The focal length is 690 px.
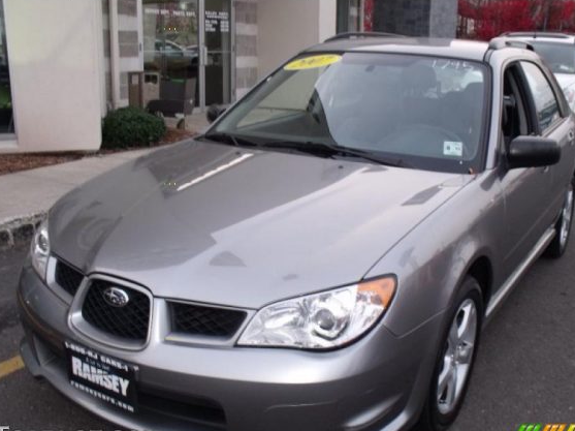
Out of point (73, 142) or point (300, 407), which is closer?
point (300, 407)

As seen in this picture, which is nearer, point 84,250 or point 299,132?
point 84,250

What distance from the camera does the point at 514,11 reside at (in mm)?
35721

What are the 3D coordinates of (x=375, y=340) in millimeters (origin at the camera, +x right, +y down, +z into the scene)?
(308, 439, 2422)

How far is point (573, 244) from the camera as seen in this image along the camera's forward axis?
5972 mm

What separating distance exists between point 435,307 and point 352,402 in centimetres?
54

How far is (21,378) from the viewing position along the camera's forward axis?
348 centimetres

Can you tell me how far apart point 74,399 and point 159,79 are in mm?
9405

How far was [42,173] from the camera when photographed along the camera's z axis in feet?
24.1

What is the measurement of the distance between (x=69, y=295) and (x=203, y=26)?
34.8 feet

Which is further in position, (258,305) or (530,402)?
(530,402)

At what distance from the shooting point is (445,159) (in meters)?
3.52

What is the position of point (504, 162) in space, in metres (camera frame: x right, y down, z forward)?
(1.13, -0.28, 3.62)

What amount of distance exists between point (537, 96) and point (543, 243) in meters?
0.98

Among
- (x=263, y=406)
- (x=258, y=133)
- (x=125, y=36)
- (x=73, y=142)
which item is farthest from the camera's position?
(x=125, y=36)

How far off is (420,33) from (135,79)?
8.94 metres

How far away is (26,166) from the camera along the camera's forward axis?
7.68 metres

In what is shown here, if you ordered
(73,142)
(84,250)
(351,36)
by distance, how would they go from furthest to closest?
1. (73,142)
2. (351,36)
3. (84,250)

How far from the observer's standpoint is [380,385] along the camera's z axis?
2449mm

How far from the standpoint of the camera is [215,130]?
4.23m

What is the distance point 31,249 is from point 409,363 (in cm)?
181

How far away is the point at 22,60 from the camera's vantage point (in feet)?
26.4

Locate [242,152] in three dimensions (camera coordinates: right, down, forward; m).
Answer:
(-0.25, -0.34, 3.77)
